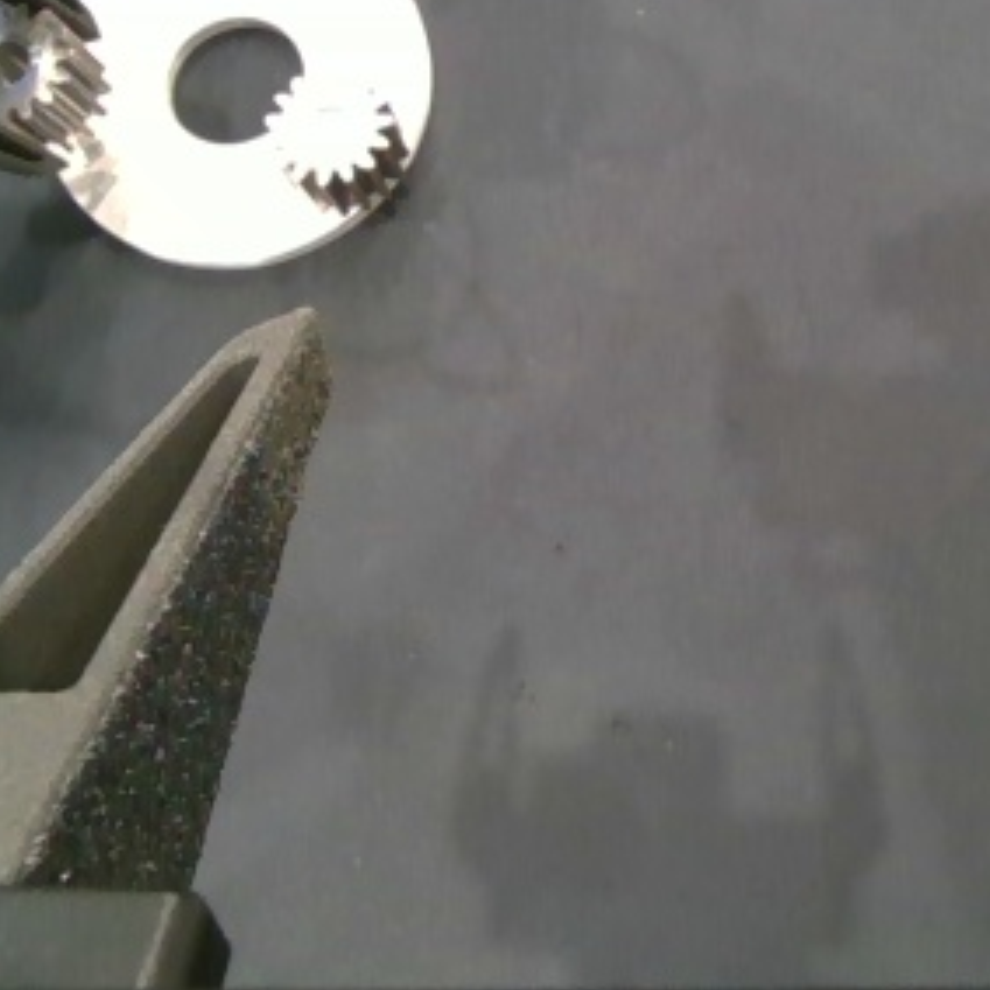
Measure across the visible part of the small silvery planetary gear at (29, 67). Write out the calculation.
Real span: about 3.7 cm
Endpoints: (5, 123), (52, 14)
Span in the image = sqrt((52 - 5)^2 + (123 - 14)^2) = 119 px
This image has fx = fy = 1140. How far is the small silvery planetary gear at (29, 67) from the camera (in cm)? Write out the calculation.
Distance = focal length * real span / span in the image = 1140 * 3.7 / 119 = 35.4 cm
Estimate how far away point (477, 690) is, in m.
0.36
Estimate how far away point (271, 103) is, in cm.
40.7
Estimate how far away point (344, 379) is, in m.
0.38
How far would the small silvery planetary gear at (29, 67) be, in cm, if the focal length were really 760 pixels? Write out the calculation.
Distance = focal length * real span / span in the image = 760 * 3.7 / 119 = 23.6 cm
